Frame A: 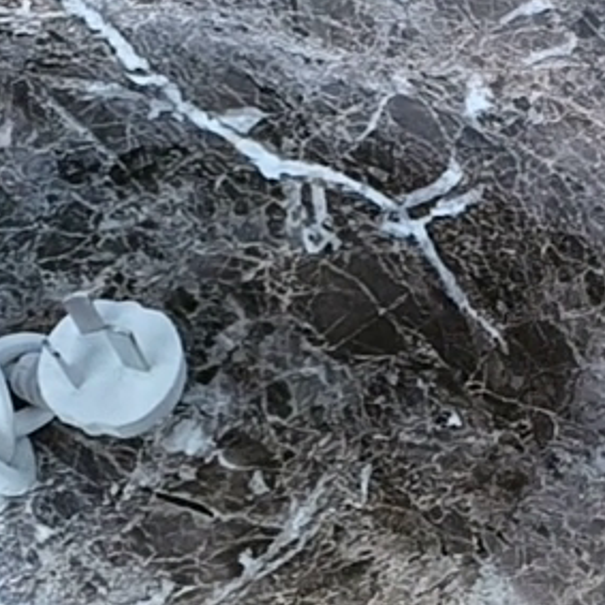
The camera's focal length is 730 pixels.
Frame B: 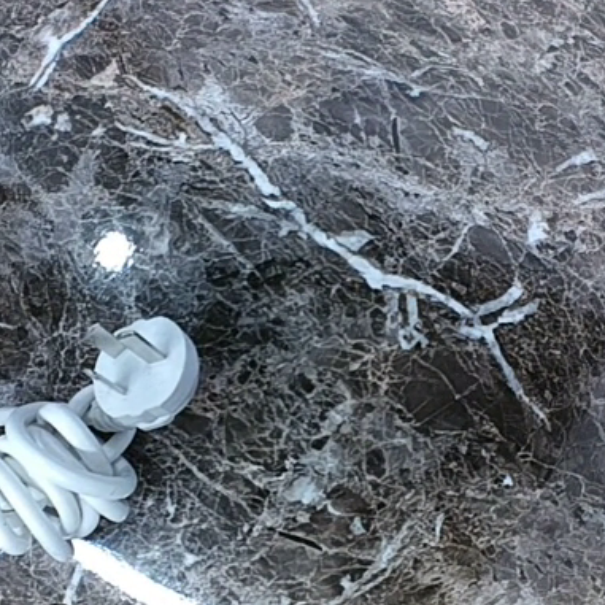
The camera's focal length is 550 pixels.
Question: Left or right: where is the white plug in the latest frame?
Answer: Left.

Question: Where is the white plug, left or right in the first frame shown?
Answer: Left.

